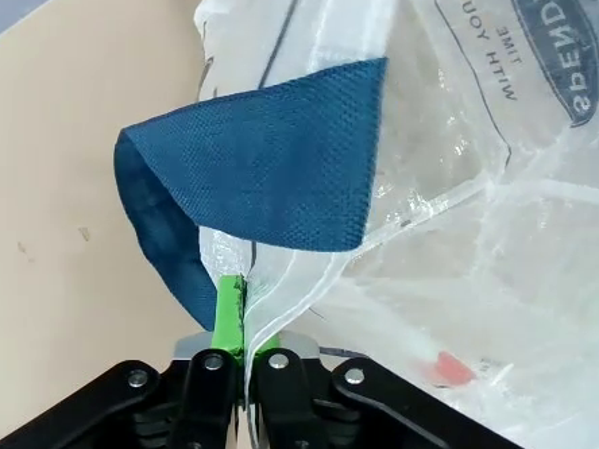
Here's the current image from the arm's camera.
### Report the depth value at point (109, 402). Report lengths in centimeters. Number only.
9.5

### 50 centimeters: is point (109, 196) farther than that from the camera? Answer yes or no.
no

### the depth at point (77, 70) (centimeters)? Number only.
36.3

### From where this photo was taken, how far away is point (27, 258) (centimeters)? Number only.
37.2

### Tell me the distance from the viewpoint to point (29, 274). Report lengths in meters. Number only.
0.373

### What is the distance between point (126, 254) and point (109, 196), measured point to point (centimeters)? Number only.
5.0

